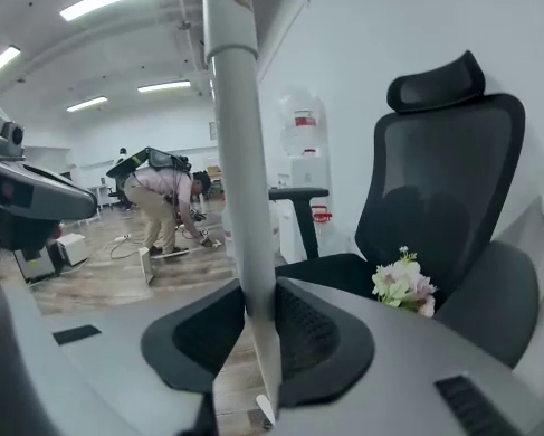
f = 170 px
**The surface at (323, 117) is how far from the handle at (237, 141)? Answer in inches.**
Roughly 48.5 in.

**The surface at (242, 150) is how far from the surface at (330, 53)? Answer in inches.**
Roughly 50.4 in.

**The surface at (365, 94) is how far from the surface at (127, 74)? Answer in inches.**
Roughly 194.6 in.

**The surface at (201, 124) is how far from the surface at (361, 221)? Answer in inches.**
Roughly 199.7 in.

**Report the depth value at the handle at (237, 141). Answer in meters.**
Roughly 0.066 m.

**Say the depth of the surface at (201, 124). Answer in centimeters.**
Roughly 420.5 cm.

